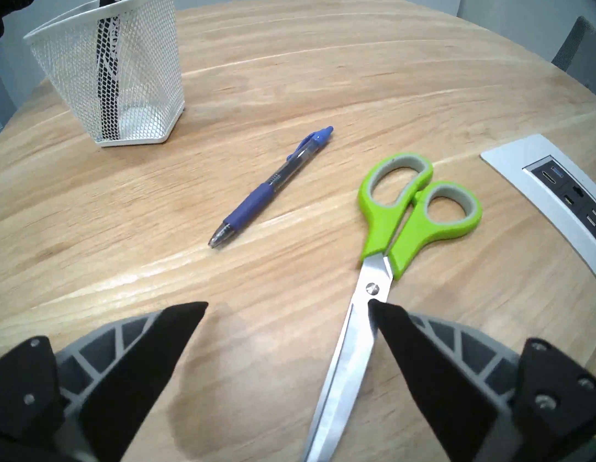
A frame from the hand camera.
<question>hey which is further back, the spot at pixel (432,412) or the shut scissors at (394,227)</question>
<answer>Farther: the shut scissors at (394,227)</answer>
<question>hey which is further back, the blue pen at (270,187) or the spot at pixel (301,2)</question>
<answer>Farther: the spot at pixel (301,2)</answer>
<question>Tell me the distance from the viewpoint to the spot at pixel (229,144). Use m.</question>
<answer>0.214 m from the camera.</answer>
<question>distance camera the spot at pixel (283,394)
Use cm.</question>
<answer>Close to 10.8 cm.</answer>
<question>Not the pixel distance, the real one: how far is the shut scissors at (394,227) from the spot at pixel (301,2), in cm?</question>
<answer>Estimated: 73.3 cm.</answer>
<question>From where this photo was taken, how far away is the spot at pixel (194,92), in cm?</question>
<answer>Its depth is about 27.2 cm.</answer>
